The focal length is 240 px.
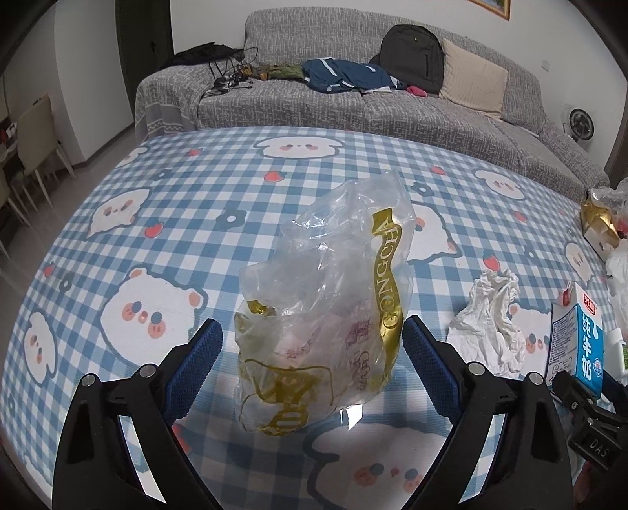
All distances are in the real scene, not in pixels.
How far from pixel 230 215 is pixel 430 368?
20.6 centimetres

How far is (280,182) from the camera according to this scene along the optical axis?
25.4 cm

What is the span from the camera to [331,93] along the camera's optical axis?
70.1cm

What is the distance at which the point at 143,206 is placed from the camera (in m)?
0.231

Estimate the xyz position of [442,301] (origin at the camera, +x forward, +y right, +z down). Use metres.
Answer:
(0.167, 0.102, 0.034)

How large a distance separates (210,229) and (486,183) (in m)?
0.381

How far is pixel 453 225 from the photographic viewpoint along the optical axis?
22.1 cm

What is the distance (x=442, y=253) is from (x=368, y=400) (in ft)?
0.480

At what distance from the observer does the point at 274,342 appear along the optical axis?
0.275 ft

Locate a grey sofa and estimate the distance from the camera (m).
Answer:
(354, 99), 0.687 m

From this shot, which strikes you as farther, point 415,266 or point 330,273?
point 415,266

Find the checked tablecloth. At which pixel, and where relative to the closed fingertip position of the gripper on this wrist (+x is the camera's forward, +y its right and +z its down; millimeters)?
(196, 204), offset (100, -122, -91)

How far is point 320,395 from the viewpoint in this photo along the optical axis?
0.088 meters

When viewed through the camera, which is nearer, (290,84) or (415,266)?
(415,266)

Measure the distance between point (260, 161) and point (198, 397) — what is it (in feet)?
0.869

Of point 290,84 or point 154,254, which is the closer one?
point 154,254

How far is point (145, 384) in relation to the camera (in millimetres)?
54

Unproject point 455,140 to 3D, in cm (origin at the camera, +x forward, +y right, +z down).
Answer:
(65.0, 49.4, -40.1)

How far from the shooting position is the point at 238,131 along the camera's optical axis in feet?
1.155
